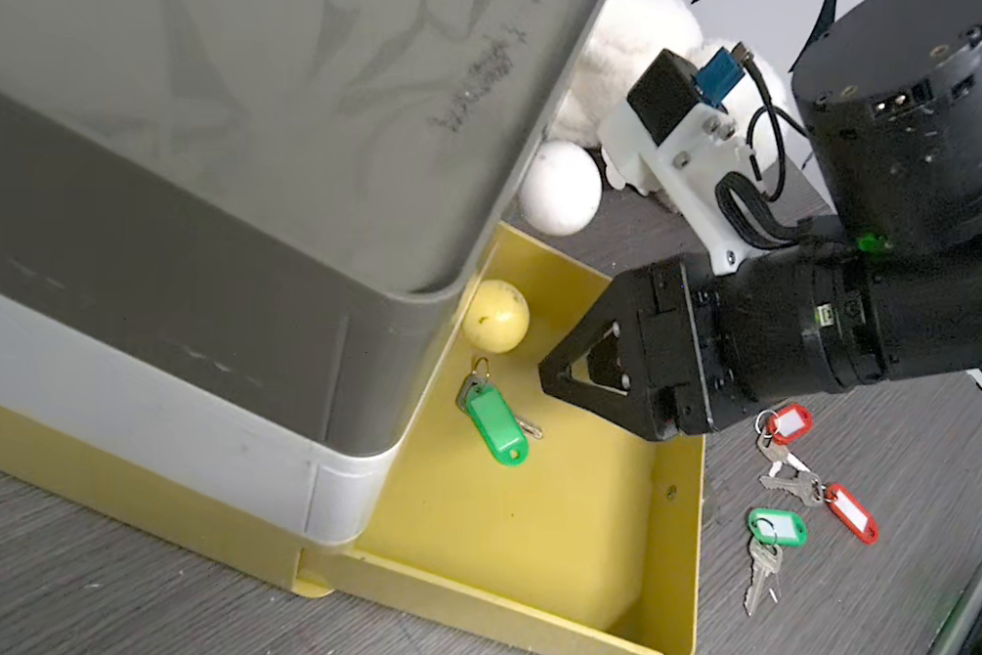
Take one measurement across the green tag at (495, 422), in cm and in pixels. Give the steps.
Real size: about 5.3 cm
Edge pixels: (468, 380), (522, 463)
Size in pixels = sqrt((522 - 468)^2 + (463 - 380)^2) = 99 px
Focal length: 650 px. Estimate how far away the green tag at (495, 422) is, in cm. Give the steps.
Distance = focal length * real size / size in pixels = 650 * 5.3 / 99 = 34.8 cm
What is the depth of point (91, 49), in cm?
13.0
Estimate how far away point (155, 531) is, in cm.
26.9
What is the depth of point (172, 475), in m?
0.215
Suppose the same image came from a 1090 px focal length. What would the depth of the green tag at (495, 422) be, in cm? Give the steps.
Distance = focal length * real size / size in pixels = 1090 * 5.3 / 99 = 58.4 cm
